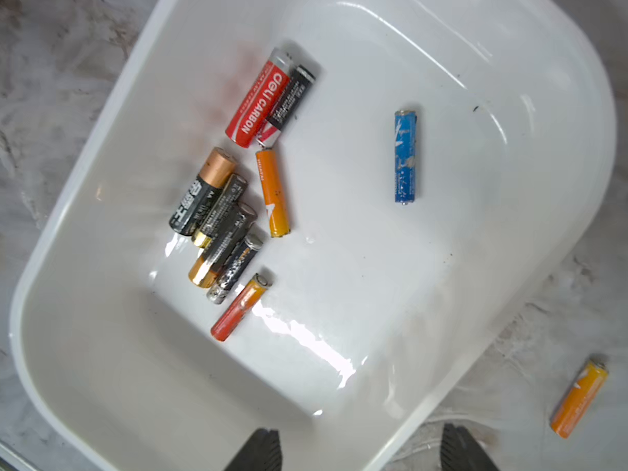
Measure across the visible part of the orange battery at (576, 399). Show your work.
Physical size ≈ 4.4 cm
Endpoints: (555, 432), (600, 364)
Size in pixels = sqrt((600 - 555)^2 + (432 - 364)^2) = 82 px
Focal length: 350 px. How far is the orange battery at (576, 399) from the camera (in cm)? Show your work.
Distance = focal length * physical size / size in pixels = 350 * 4.4 / 82 = 18.8 cm
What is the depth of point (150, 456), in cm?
16.7
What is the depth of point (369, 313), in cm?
19.9
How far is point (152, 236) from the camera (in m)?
0.199
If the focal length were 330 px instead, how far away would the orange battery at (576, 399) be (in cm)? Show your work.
Distance = focal length * physical size / size in pixels = 330 * 4.4 / 82 = 17.7 cm
